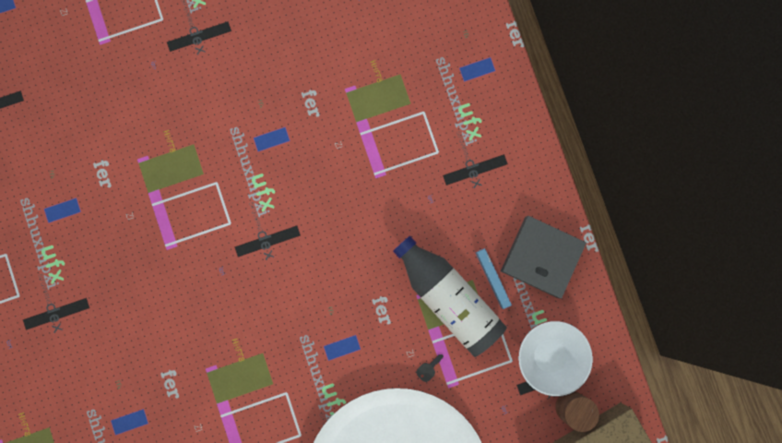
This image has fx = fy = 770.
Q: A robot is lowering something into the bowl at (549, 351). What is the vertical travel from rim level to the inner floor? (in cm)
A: 3
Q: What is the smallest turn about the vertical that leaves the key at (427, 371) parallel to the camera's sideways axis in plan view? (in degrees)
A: 45
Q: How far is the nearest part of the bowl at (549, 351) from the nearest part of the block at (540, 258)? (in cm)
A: 3
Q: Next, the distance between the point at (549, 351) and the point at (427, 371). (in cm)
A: 16
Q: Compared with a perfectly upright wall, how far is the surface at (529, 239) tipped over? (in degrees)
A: 90
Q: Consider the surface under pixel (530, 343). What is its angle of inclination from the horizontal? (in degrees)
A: 53
